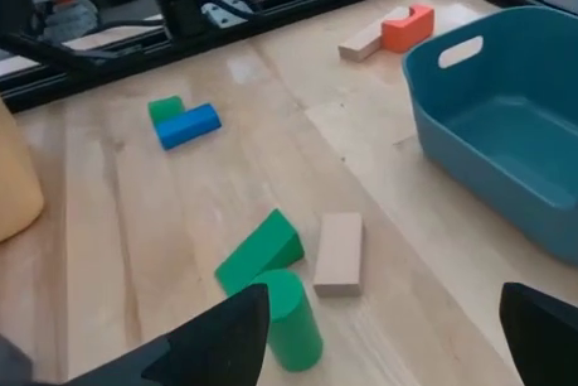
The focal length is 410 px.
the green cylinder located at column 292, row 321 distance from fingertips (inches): 3.9
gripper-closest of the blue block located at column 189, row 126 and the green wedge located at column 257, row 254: green wedge
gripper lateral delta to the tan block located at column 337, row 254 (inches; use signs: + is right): -0.6
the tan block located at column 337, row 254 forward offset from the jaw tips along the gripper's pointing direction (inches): 5.9
